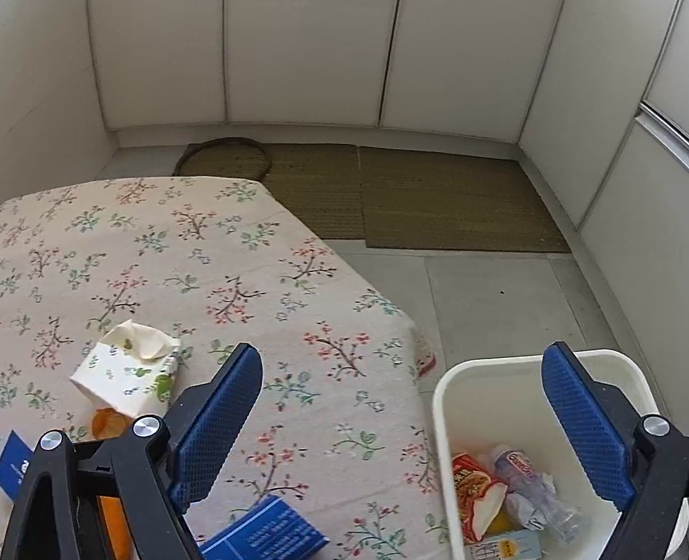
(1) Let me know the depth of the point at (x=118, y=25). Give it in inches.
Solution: 26.5 inches.
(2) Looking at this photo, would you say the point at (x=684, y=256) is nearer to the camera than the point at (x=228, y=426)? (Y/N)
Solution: N.
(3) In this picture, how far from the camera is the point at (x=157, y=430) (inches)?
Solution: 2.9 inches.
